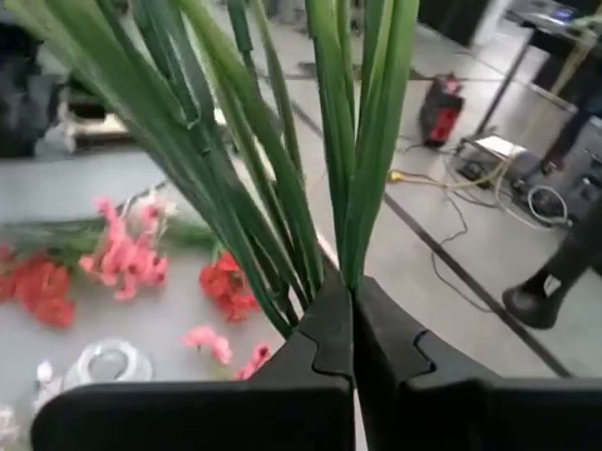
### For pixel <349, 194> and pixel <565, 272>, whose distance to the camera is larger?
pixel <565, 272>

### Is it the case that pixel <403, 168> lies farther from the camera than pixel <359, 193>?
yes

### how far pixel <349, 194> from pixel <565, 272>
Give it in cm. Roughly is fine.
226 cm

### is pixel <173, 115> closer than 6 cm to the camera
no

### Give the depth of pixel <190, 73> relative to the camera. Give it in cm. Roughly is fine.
11 cm

